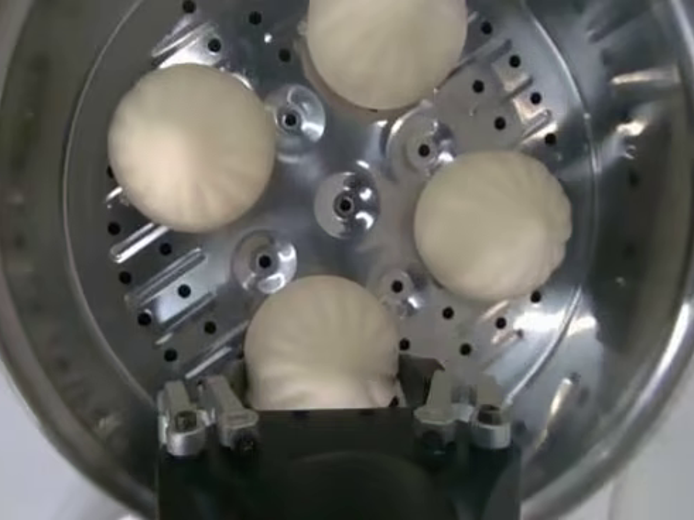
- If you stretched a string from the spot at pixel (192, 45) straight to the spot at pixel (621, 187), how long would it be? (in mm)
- 223 mm
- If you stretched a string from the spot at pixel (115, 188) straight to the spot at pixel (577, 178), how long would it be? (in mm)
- 239 mm
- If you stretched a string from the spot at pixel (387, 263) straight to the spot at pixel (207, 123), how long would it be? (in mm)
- 115 mm
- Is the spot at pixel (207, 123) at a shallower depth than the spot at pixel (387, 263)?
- Yes
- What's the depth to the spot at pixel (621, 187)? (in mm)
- 236 mm
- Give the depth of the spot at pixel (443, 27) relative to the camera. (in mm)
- 207 mm
